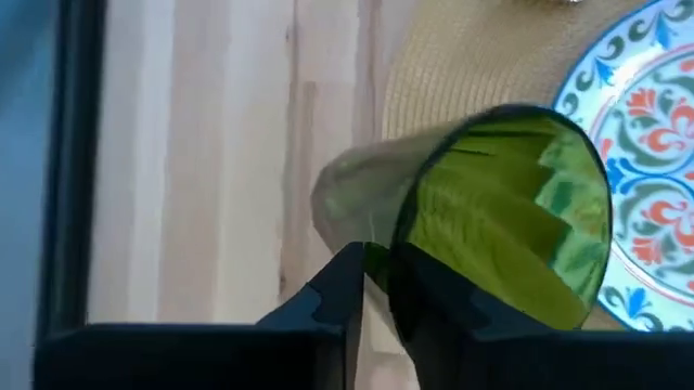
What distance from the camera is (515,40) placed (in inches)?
8.44

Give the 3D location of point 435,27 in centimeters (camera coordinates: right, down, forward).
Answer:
(5.3, -10.8, 22.0)

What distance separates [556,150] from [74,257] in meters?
0.293

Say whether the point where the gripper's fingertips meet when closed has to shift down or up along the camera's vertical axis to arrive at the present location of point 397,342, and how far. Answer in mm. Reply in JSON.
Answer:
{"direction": "down", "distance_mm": 70}

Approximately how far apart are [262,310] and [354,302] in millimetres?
180

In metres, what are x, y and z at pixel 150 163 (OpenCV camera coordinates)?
(-0.139, -0.025, 0.242)

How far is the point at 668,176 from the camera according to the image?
0.199 meters

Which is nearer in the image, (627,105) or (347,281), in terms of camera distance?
(347,281)

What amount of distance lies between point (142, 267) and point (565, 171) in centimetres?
25.4

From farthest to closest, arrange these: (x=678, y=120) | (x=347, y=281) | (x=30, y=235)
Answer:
1. (x=30, y=235)
2. (x=678, y=120)
3. (x=347, y=281)

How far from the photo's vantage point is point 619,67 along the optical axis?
199 mm

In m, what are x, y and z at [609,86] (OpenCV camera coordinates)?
(0.150, -0.065, 0.200)

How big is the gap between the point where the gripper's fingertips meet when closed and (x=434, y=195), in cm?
2.8

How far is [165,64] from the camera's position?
9.59 inches

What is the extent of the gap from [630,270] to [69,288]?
1.160ft

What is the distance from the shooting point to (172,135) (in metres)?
0.241

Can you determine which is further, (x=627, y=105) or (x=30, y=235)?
(x=30, y=235)

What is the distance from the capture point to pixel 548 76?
0.695 ft

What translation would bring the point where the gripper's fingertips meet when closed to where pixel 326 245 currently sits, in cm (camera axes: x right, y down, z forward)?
(-2.5, 1.1, 11.5)

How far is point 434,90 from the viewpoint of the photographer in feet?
0.716

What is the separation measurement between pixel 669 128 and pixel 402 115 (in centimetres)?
15.2

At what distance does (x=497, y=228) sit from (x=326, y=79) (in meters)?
0.156

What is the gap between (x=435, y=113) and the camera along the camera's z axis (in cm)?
21.8

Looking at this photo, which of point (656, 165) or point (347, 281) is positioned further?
point (656, 165)

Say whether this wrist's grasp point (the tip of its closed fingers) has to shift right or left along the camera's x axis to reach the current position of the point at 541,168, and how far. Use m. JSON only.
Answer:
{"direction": "right", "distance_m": 0.054}

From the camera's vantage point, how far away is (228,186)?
235 mm

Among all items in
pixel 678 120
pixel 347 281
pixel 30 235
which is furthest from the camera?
pixel 30 235
